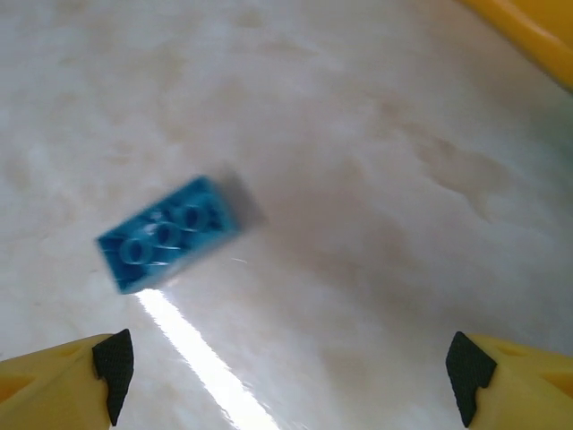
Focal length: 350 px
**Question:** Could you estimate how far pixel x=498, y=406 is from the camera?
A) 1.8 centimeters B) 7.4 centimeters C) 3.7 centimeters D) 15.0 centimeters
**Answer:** B) 7.4 centimeters

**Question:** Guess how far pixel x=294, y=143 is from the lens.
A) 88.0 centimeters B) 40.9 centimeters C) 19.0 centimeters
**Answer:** C) 19.0 centimeters

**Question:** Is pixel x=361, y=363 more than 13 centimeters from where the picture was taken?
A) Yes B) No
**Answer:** A) Yes

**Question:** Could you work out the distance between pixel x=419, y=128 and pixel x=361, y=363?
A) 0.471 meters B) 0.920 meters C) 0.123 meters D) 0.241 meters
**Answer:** C) 0.123 meters

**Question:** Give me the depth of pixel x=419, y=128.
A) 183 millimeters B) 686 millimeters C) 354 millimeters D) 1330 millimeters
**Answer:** A) 183 millimeters

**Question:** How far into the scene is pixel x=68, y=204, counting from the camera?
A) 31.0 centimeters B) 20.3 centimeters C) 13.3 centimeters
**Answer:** B) 20.3 centimeters

